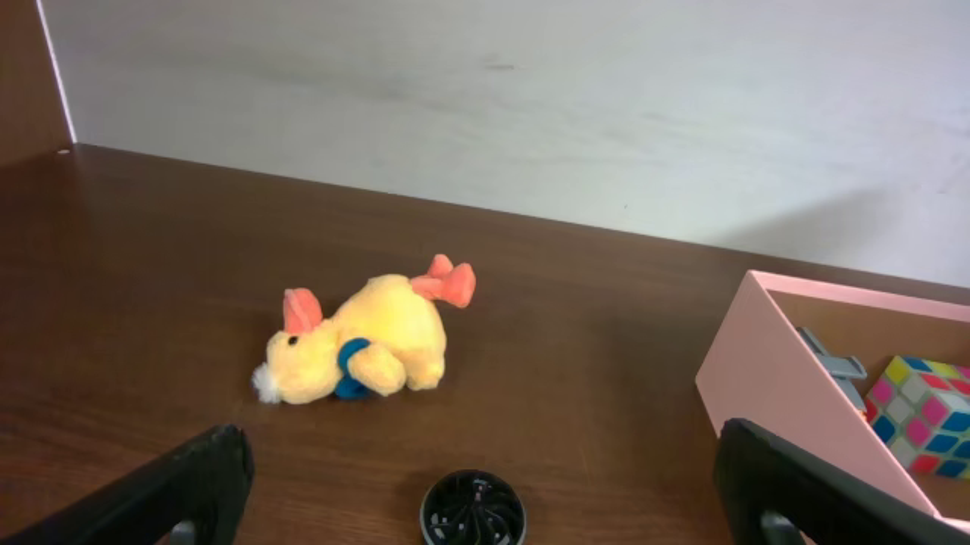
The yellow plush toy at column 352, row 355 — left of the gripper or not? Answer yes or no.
Yes
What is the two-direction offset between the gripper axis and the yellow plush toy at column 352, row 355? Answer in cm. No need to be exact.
Left by 8 centimetres and down by 10 centimetres
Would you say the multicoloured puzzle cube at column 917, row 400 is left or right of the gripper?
Right
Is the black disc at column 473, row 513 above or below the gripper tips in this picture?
Below
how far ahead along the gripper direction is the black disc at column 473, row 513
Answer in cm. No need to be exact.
Approx. 9 centimetres
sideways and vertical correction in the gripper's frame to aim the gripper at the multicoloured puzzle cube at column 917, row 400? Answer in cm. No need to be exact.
Right by 29 centimetres and down by 15 centimetres
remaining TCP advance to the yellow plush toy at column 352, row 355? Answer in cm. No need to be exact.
Approx. 17 centimetres
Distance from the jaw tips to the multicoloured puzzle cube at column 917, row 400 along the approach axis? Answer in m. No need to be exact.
Approx. 0.19 metres
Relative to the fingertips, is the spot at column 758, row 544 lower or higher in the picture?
Lower
